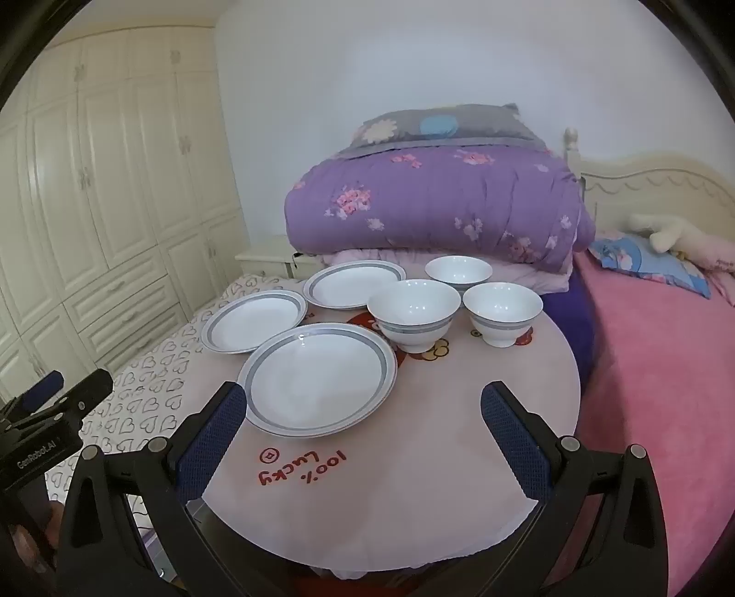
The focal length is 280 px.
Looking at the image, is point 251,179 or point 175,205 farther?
point 251,179

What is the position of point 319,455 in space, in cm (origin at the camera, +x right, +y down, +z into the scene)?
(-4.3, 15.8, 25.8)

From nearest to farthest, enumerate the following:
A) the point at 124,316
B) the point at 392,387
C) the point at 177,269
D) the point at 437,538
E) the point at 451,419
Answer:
the point at 437,538
the point at 451,419
the point at 392,387
the point at 124,316
the point at 177,269

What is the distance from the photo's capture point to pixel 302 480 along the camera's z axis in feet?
0.76

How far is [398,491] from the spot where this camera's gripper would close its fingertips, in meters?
0.16

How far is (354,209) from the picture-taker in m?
0.81

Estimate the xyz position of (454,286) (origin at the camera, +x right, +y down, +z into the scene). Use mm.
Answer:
(141, -23, 416)

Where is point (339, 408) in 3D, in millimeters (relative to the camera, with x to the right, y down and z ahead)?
(-25, 121, 305)

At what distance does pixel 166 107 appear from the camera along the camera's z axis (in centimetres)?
127.0

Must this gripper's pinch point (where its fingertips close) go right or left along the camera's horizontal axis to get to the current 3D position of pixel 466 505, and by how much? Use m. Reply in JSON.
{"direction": "right", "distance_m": 0.091}

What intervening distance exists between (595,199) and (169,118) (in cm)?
257.1

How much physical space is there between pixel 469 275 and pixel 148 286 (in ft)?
6.10

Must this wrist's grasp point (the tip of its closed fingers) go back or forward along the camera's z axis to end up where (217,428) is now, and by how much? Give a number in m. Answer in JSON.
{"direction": "back", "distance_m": 0.043}

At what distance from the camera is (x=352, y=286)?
1.936 ft

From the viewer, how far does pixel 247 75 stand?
143.2cm

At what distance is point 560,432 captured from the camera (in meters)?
0.22

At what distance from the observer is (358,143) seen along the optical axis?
936mm

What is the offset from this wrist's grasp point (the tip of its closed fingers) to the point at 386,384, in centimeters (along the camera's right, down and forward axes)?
(2.6, 5.7, 18.0)

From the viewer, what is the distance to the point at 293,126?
1538 mm

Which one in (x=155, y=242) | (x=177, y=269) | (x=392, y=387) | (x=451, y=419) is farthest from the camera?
(x=177, y=269)

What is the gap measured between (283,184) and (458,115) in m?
1.35

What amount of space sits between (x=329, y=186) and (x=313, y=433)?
801 millimetres

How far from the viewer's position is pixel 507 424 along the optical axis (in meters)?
0.09

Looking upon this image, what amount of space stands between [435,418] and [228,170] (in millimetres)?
2309

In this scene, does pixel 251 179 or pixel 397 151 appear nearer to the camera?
pixel 397 151

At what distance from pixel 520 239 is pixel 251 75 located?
2.04 metres

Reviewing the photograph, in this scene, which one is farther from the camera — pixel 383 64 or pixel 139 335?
pixel 139 335
